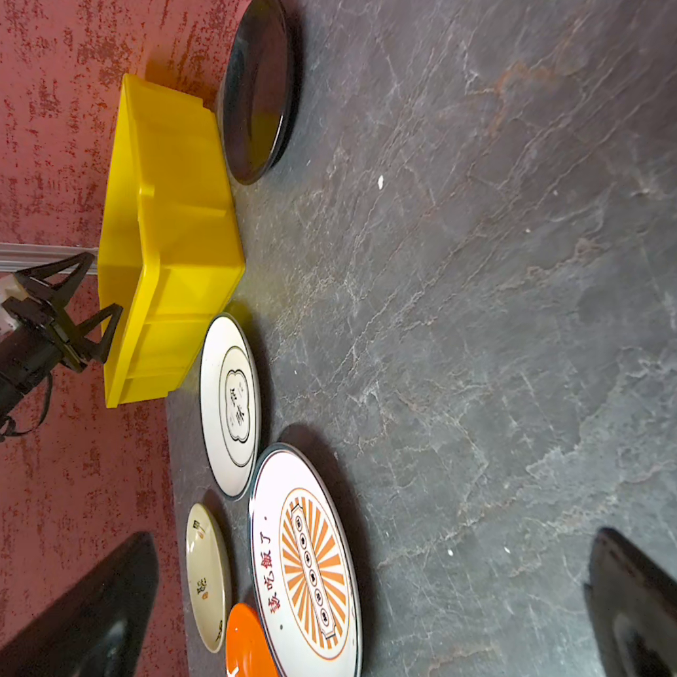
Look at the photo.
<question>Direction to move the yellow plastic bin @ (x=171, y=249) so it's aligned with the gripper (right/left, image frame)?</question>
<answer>Right.</answer>
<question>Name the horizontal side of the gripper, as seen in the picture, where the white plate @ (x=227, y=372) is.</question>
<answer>Left.</answer>
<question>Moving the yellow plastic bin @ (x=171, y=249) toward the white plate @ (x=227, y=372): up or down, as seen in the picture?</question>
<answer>Down.</answer>
